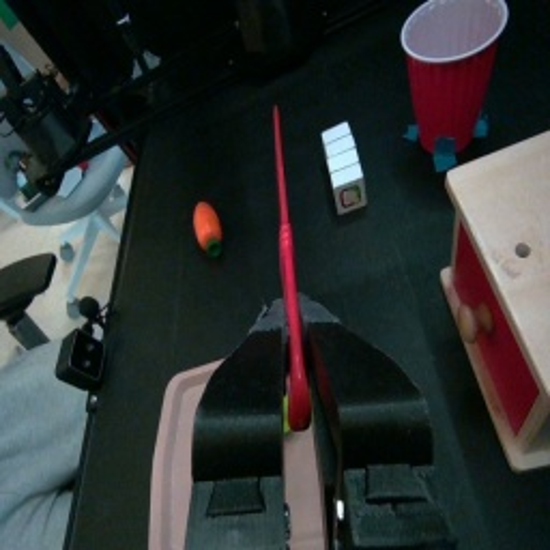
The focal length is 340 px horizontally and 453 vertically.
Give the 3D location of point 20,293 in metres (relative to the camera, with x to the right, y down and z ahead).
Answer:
(-0.564, 0.033, 0.735)

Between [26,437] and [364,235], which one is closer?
[364,235]

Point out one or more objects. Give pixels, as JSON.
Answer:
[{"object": "knife", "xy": [286, 280]}]

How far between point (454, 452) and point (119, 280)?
473mm

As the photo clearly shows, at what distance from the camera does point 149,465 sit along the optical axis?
364mm

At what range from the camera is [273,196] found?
0.492 m

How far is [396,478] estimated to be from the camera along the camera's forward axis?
0.237 feet

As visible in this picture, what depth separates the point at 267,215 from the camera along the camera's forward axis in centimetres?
47.8

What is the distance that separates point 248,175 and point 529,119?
37.8 centimetres

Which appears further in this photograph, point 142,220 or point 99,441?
point 142,220

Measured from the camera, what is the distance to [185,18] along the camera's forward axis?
0.779 m

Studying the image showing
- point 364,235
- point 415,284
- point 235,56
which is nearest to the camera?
point 415,284

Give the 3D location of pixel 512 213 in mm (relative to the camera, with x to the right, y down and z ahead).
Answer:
(168, -32, 238)

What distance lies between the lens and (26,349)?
861mm

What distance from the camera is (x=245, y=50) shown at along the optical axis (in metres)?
0.674

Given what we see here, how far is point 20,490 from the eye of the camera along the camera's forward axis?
0.563 meters

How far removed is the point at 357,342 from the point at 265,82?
61.7 centimetres

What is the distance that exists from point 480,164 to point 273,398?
26.1 centimetres
